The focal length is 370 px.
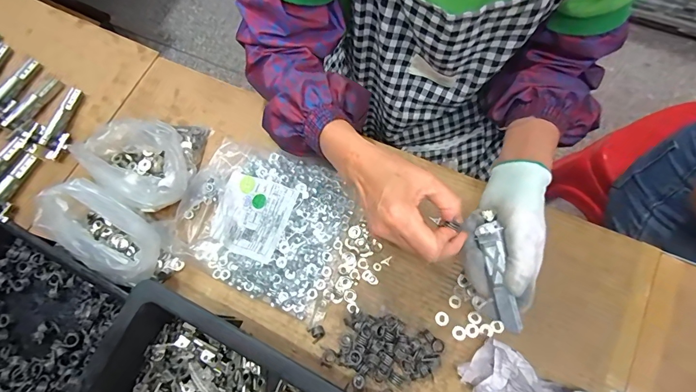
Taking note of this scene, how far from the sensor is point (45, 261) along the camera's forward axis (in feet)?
1.483

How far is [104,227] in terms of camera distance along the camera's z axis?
48.4 cm

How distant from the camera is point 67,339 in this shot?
0.426 meters

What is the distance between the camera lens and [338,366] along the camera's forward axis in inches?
16.40

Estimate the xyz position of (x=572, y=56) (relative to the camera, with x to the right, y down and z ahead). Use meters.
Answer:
(0.257, -0.160, 0.419)

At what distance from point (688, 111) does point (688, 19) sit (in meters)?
0.713

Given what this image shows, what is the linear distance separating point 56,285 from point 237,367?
9.82 inches

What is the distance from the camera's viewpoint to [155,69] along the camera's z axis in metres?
0.579

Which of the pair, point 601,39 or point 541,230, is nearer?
point 541,230

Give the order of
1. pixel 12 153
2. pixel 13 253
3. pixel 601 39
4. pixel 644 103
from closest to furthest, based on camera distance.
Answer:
pixel 601 39 < pixel 13 253 < pixel 12 153 < pixel 644 103

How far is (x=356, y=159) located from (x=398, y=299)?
189 mm

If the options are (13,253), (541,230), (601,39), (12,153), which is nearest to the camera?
(541,230)

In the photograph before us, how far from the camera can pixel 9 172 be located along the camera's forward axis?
1.695ft

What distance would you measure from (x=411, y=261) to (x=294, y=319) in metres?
0.159

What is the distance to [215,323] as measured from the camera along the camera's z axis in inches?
13.74

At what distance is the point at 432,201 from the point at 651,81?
140.7cm

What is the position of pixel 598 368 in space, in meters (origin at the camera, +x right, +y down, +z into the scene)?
(0.269, 0.185, 0.394)

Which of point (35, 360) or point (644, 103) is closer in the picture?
point (35, 360)

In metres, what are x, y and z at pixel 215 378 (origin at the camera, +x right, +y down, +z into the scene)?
(-0.142, 0.195, 0.393)

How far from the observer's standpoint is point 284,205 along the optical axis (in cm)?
46.1

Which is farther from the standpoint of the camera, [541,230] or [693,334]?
[693,334]

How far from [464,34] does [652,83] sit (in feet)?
4.290

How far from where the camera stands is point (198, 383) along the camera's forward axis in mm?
385
